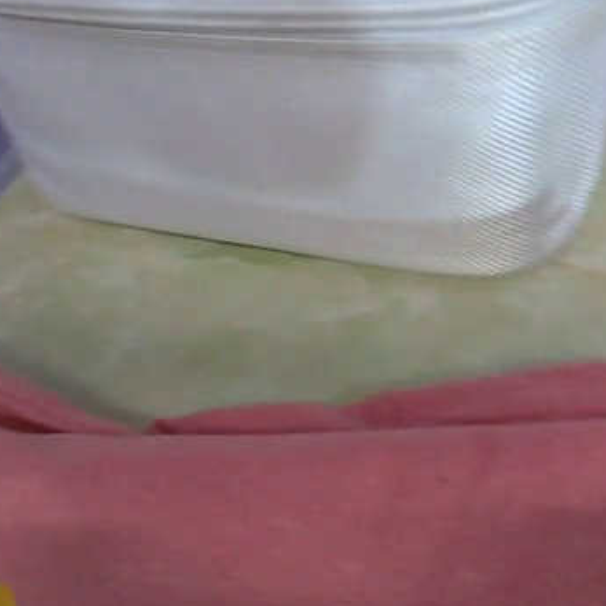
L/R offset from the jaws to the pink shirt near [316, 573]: left by 0.8 centimetres
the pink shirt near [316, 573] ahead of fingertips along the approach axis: 2.4 centimetres
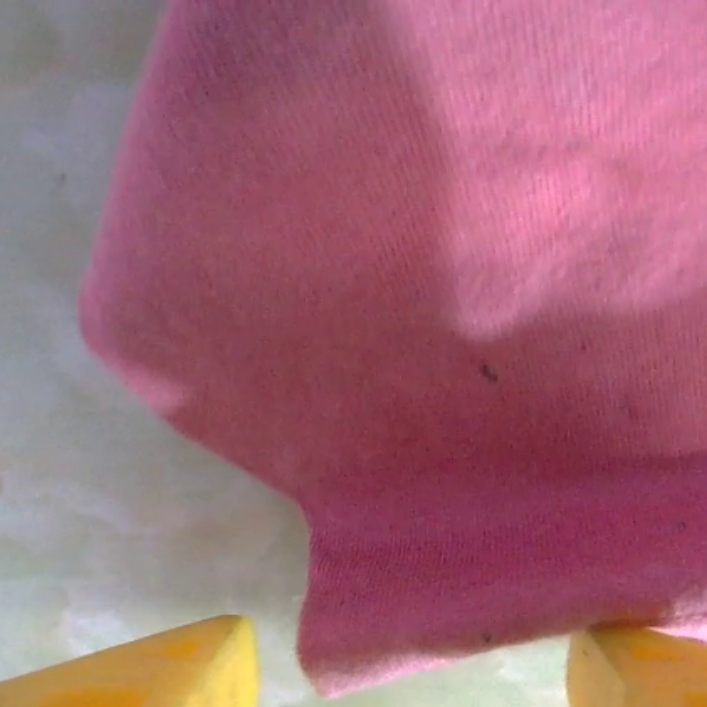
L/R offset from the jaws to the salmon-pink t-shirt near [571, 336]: right by 2.3 centimetres
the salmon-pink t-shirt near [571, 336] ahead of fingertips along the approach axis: 1.9 centimetres
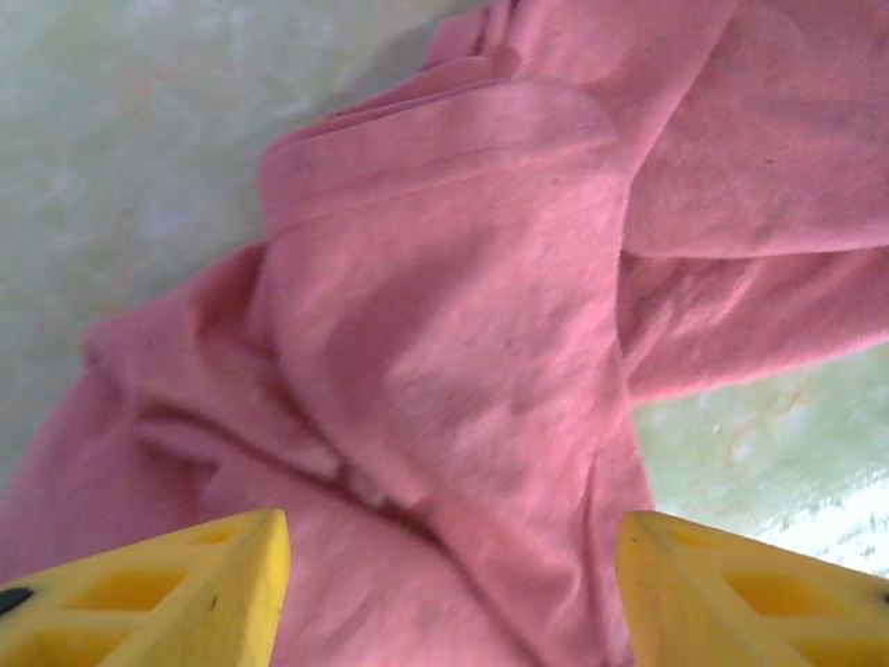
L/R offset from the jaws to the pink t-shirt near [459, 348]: right by 0.2 centimetres
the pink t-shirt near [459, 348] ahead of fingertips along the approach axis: 7.0 centimetres
